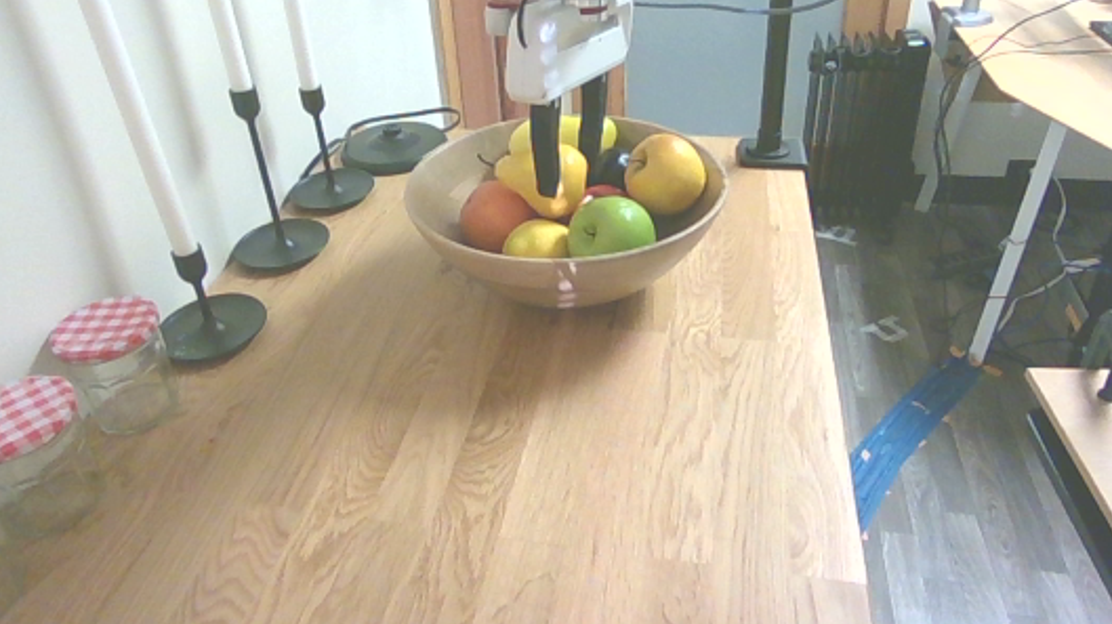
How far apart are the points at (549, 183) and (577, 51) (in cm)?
12.2
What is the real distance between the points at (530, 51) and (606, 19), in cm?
14.0
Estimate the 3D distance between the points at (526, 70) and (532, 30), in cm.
3.2
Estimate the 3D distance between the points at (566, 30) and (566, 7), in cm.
2.1
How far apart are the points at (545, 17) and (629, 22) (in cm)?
17.8
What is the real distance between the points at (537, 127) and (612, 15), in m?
0.14
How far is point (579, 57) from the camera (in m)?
0.73
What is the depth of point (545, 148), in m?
0.74
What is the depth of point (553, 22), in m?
0.67
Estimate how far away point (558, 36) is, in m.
0.69
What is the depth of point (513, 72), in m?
0.68
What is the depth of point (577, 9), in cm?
70.8
